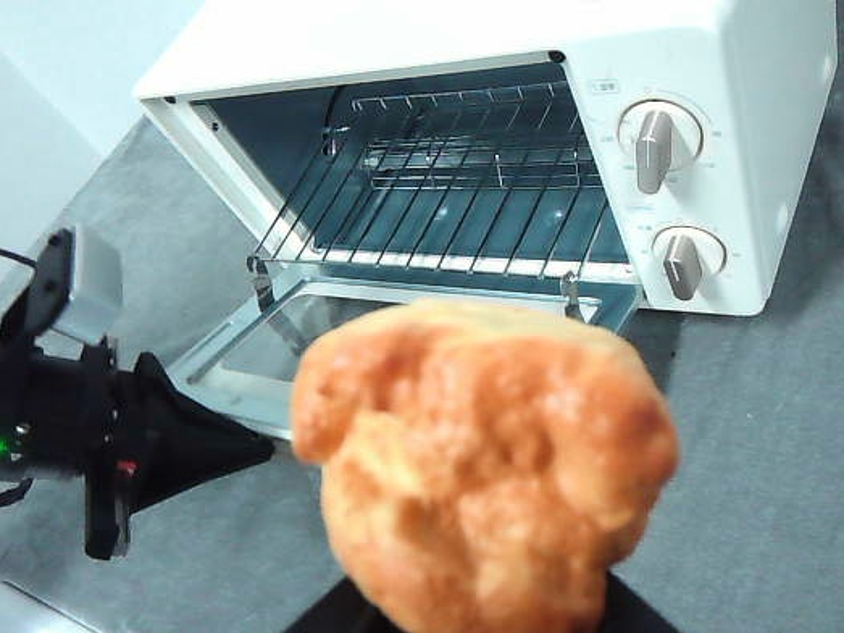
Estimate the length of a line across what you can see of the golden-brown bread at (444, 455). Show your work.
Actual size ~ 4.7 cm
Edges: (293, 383), (633, 547)
Size in the image = sqrt((633 - 293)**2 + (547 - 383)**2) = 377 px
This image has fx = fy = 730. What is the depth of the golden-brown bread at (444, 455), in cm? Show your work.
Distance = focal length * actual size / size in the image = 730 * 4.7 / 377 = 9.1 cm
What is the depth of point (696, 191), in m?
0.335
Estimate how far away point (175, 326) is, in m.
0.655
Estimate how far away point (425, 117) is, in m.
0.603
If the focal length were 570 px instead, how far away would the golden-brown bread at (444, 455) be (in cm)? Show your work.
Distance = focal length * actual size / size in the image = 570 * 4.7 / 377 = 7.1 cm
